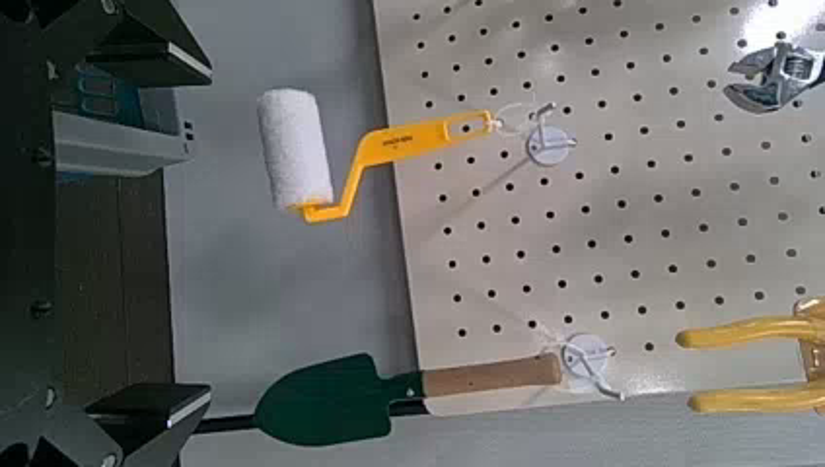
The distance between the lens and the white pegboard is 13.2 inches.
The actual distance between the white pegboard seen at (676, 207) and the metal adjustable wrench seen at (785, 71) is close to 4.5 inches.
